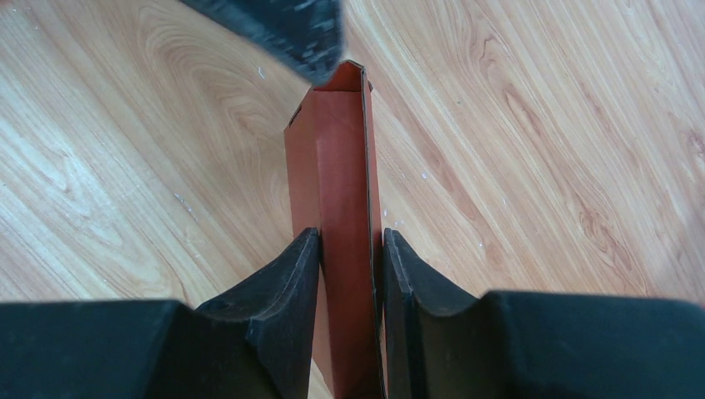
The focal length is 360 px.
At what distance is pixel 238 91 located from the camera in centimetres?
20.6

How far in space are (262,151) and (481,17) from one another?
8.11 inches

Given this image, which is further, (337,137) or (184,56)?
(184,56)

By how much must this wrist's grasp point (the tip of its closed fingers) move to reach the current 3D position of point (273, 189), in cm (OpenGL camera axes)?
(-3.8, 2.2, -6.1)

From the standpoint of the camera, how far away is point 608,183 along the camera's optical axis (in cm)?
32.3

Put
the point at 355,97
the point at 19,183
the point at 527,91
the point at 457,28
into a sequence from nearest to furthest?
1. the point at 355,97
2. the point at 19,183
3. the point at 457,28
4. the point at 527,91

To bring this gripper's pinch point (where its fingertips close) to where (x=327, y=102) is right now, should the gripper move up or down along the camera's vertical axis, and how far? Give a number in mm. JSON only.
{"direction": "up", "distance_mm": 54}

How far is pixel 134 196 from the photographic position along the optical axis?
18.3cm

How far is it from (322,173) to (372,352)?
0.233 feet

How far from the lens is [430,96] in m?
0.256

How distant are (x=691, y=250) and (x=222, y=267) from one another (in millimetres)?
455

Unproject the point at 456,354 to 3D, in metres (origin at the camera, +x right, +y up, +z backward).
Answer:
(0.014, -0.020, -0.045)

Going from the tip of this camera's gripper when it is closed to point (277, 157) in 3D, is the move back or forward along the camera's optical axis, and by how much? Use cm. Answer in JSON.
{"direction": "forward", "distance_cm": 6.3}

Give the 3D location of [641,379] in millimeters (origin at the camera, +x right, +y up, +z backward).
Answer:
(25, -15, -30)

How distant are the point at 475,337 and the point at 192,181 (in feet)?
0.611

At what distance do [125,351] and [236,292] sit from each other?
0.055 meters

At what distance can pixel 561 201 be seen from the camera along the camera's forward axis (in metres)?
0.299

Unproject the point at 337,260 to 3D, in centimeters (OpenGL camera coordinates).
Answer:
(-0.4, -2.4, -13.7)

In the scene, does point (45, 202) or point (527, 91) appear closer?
point (45, 202)

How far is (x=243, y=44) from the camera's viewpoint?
0.209 metres

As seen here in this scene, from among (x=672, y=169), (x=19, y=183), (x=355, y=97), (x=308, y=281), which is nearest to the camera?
(x=308, y=281)

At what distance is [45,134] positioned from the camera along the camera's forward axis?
0.561 feet

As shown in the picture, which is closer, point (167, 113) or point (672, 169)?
point (167, 113)

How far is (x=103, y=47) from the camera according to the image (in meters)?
0.182

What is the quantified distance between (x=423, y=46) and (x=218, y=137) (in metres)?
0.158

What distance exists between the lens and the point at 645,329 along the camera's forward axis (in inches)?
1.27

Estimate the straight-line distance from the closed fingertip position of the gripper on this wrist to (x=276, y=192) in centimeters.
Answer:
7.5
